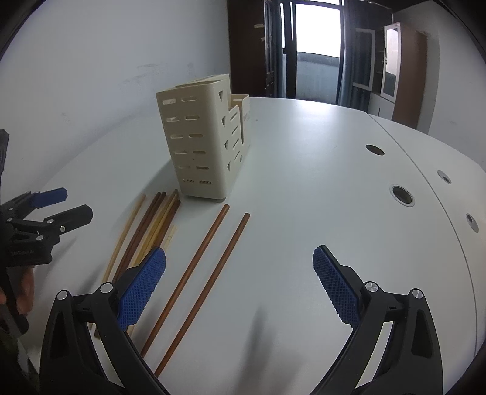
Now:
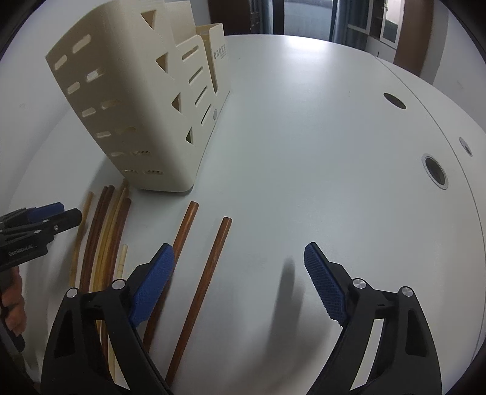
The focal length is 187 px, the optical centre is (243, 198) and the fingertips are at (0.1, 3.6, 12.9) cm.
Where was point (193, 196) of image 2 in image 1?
[225, 202]
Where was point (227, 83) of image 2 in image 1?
[248, 139]
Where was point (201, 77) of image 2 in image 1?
[236, 132]
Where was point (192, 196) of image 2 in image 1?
[225, 202]
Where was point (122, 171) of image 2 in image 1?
[180, 180]
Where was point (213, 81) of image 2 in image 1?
[242, 136]
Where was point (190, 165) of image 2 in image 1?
[227, 183]
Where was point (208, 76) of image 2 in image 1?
[239, 132]
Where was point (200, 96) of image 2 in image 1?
[235, 143]
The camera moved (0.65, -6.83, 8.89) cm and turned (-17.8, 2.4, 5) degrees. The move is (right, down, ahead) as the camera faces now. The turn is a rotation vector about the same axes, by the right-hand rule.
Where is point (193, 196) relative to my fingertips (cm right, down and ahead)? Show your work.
In image 1: (225, 202)
Lens distortion: small
Corrected for the turn = (225, 202) rotated by (17.8, -2.4, -5) degrees = (214, 144)
Disparity in y = 144 - 196 = -52 px
Pixels from centre = 144 - 198 = -54 px
Depth = (focal length * move down - pixels from centre * move ahead) / disparity = (187 * (-6.83) - (-54) * 8.89) / (-52) = (-1277.21 - (-480.06)) / (-52) = -797.15 / (-52) = 15.3 cm
Right of the camera: about -4.3 cm
Down from the camera: about -0.2 cm
Offset = (right, down, depth) - fingertips = (-4.3, -0.2, 15.3) - (0.1, 3.6, 12.9) = (-4.4, -3.8, 2.4) cm
Between the fingers? no
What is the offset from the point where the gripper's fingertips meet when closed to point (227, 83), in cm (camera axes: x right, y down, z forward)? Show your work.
In image 1: (248, 139)
Lens distortion: too large to triangulate
Depth by eye: about 22.0 cm
Right of the camera: about -2.2 cm
Down from the camera: about -15.9 cm
Offset = (right, down, depth) - fingertips = (-2.2, -15.9, 22.0) - (0.1, 3.6, 12.9) = (-2.3, -19.5, 9.1) cm
Between the fingers? no
